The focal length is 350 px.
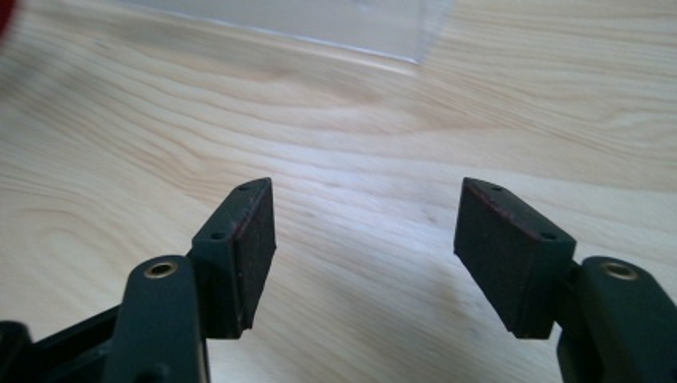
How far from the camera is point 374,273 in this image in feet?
0.417

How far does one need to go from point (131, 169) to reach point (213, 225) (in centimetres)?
12.5

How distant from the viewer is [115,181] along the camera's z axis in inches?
6.59

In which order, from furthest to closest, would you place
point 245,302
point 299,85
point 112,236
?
point 299,85
point 112,236
point 245,302

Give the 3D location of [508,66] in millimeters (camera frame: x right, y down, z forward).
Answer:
(83, -61, 167)

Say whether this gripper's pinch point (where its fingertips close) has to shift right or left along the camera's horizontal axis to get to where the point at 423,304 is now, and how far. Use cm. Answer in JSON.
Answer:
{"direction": "right", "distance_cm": 2.1}

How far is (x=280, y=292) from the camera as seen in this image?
0.422ft

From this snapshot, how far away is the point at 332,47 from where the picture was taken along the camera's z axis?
0.624 feet

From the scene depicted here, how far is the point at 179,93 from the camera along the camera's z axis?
0.191 meters

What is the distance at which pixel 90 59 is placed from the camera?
8.68 inches

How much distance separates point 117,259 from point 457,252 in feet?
0.446

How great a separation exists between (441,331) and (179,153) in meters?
0.140

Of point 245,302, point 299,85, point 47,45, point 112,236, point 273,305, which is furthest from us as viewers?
point 47,45

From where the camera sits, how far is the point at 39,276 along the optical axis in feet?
0.482

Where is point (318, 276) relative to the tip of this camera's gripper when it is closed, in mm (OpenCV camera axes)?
(-16, 25, 17)

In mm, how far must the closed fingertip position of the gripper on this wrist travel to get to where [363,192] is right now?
33

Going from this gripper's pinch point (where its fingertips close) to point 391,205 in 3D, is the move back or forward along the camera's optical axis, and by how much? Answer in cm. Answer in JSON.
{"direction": "forward", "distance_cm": 2.7}

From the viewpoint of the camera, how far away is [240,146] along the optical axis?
16.7cm

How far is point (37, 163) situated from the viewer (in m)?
0.181

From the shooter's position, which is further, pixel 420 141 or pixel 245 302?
pixel 420 141

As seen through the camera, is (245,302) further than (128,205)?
No

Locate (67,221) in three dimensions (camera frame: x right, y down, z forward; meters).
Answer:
(-0.125, 0.014, 0.160)

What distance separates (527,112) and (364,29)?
8.6 centimetres

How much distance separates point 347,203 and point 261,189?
0.061 m

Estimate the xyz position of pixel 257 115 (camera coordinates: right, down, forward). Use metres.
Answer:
(-0.040, -0.038, 0.175)

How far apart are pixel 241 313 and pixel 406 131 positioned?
0.368ft
